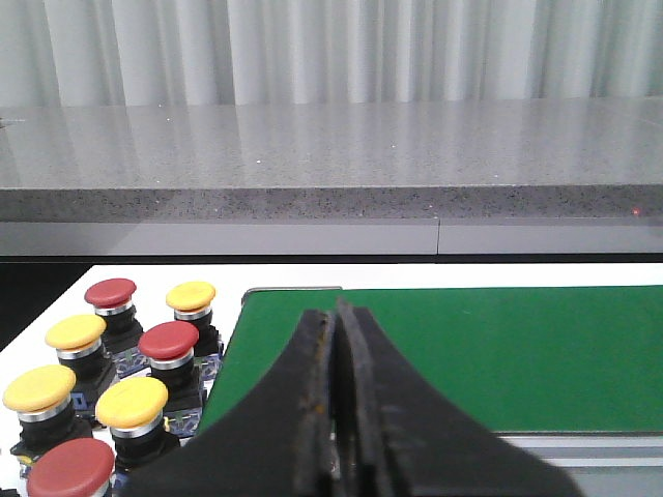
- the surface at (409, 86) z-depth: 1.09 m
- farther target (the red button at (170, 341), the yellow button at (192, 297)): the yellow button
- line length the red button at (170, 341) to the yellow button at (192, 297): 0.06 m
- deeper object, the green belt at (496, 351) vs the surface at (276, 299): the surface at (276, 299)
